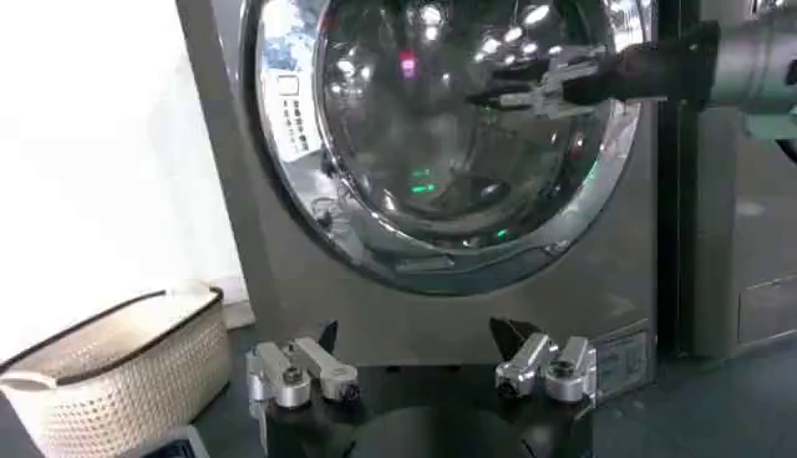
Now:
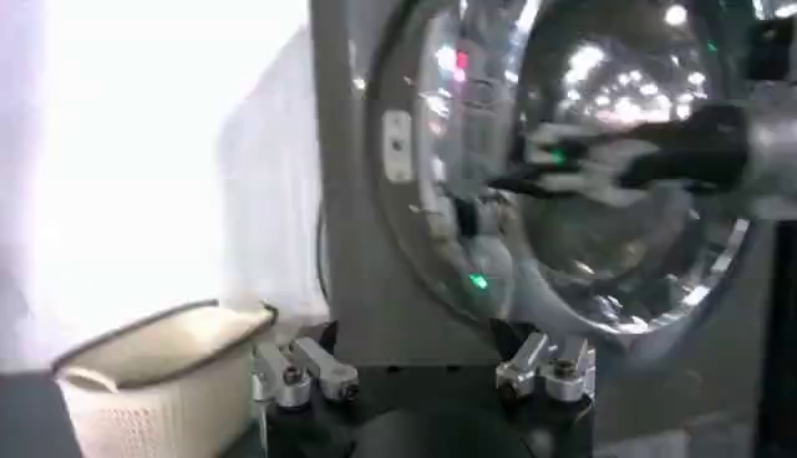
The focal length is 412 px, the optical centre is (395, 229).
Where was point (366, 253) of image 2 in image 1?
[272, 231]
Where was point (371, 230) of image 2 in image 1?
[273, 209]
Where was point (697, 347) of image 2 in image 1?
[600, 279]
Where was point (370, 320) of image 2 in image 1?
[287, 293]
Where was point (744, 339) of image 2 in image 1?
[640, 266]
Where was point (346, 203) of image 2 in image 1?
[245, 185]
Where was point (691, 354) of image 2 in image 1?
[595, 285]
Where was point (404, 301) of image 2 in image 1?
[316, 272]
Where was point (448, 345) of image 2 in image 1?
[367, 307]
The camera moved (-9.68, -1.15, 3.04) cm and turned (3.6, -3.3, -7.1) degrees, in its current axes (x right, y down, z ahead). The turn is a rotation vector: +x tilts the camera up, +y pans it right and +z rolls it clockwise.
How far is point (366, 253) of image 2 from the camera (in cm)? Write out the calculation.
Same point in image 1: (272, 231)
Lens distortion: small
With the camera's turn undone = (272, 231) rotated by (-3.6, 3.3, 7.1) degrees = (296, 243)
Disparity in x = 296 - 366 = -70 px
Pixels from centre = 296 - 395 = -99 px
Depth = (focal length * move right - pixels from centre * move ahead) / disparity = (412 * (-9.68) - (-99) * 3.04) / (-70) = (-3988.16 - (-300.96)) / (-70) = -3687.2 / (-70) = 52.7 cm
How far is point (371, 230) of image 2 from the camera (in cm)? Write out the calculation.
Same point in image 1: (273, 209)
Lens distortion: small
With the camera's turn undone = (273, 209) rotated by (-3.6, 3.3, 7.1) degrees = (300, 222)
Disparity in x = 300 - 371 = -71 px
Pixels from centre = 300 - 395 = -95 px
Depth = (focal length * move right - pixels from centre * move ahead) / disparity = (412 * (-9.68) - (-95) * 3.04) / (-71) = (-3988.16 - (-288.8)) / (-71) = -3699.36 / (-71) = 52.1 cm
